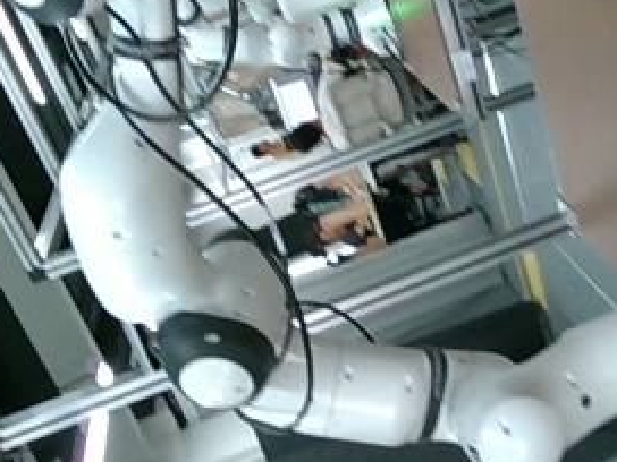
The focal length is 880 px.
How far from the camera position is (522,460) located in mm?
882

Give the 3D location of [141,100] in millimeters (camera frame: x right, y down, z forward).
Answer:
(-134, -107, 731)

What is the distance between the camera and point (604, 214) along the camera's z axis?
4.690ft

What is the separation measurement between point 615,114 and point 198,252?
69.3 cm

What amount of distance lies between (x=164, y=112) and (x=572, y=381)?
0.527m

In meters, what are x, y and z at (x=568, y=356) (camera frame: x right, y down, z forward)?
(0.292, 0.142, 0.966)

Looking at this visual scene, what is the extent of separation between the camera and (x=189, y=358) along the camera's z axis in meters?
0.803

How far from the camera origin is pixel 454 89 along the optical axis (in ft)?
7.475

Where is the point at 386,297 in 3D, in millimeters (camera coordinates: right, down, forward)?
(157, 131, 1738)

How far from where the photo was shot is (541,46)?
1.430 m

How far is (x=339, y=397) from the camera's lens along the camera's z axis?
933 mm

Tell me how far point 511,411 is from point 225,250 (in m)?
0.338

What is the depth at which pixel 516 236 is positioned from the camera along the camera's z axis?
69.21 inches

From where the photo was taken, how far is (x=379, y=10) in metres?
2.774

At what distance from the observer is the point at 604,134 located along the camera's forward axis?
1.295 metres
